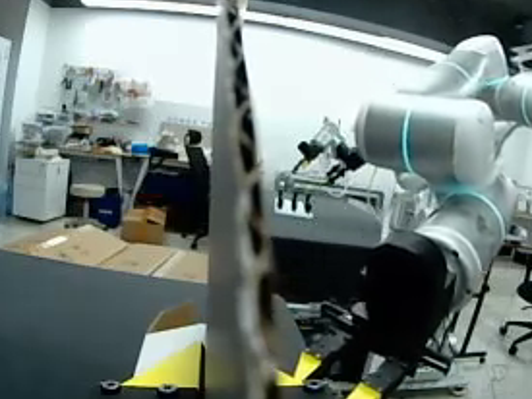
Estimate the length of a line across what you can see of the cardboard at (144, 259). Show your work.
Physical span ≈ 23.0 cm
Edge pixels: (107, 259), (167, 259)
Span in the image = 167 - 107 = 60 px
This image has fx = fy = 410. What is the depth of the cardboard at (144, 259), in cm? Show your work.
Distance from the camera = focal length · physical span / span in the image = 410 · 23.0 / 60 = 157.2 cm
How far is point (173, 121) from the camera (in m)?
4.89
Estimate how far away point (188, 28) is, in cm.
480.3
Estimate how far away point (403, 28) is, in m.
4.26
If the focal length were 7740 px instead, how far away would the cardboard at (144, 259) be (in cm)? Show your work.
Distance from the camera = focal length · physical span / span in the image = 7740 · 23.0 / 60 = 2967.0 cm
